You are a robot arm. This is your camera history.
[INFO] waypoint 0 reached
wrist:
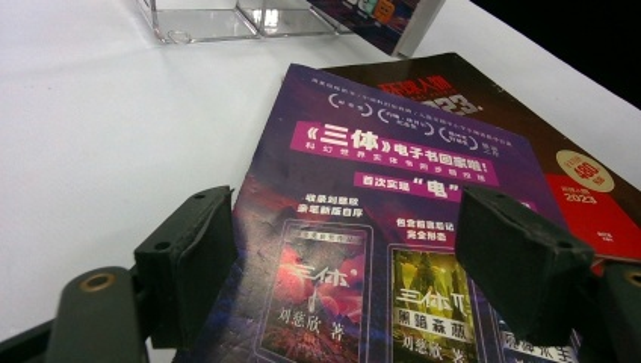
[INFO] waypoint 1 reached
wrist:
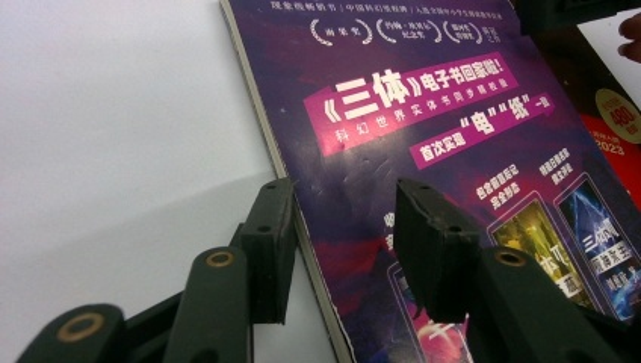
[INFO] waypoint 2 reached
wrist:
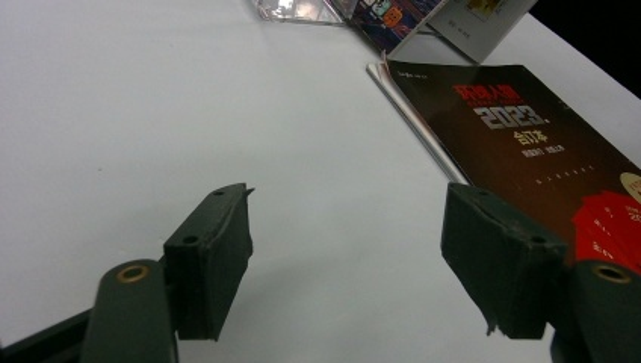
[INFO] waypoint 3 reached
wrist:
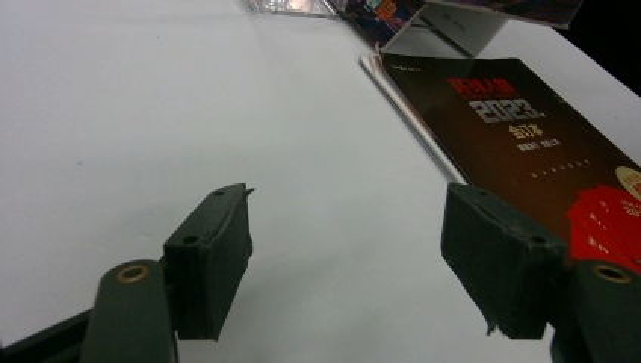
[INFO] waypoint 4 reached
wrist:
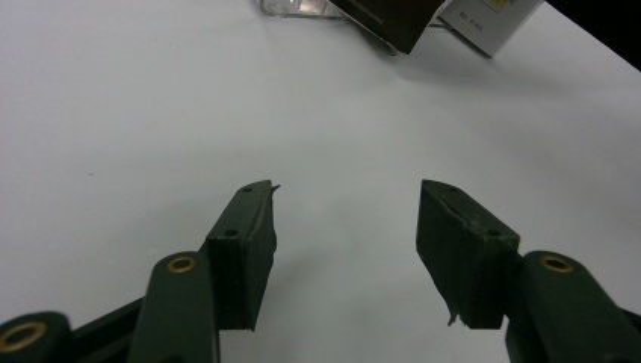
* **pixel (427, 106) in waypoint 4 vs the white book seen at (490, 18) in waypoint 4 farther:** the white book seen at (490, 18) in waypoint 4
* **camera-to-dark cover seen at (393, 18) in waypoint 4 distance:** 0.229 metres
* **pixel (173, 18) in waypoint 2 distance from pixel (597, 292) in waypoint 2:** 0.247 metres
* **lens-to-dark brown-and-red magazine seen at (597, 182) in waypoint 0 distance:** 0.245 metres
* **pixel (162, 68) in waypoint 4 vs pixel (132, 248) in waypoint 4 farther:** pixel (162, 68) in waypoint 4
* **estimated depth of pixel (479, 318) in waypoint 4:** 0.073 metres
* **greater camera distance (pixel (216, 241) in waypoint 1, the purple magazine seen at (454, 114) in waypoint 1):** the purple magazine seen at (454, 114) in waypoint 1
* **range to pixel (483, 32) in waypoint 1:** 0.186 metres
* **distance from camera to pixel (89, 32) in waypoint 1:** 0.115 metres
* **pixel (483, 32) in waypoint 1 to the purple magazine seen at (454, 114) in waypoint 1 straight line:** 0.070 metres
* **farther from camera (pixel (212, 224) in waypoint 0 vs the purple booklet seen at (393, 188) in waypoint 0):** the purple booklet seen at (393, 188) in waypoint 0
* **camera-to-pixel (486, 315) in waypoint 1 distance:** 0.063 metres
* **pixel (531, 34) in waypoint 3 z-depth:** 0.430 metres
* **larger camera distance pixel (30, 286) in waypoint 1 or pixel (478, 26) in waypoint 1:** pixel (478, 26) in waypoint 1
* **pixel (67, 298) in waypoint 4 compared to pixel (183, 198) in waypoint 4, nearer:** pixel (67, 298) in waypoint 4
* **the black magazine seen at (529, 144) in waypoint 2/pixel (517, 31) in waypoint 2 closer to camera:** the black magazine seen at (529, 144) in waypoint 2
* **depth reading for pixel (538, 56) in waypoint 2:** 0.396 metres
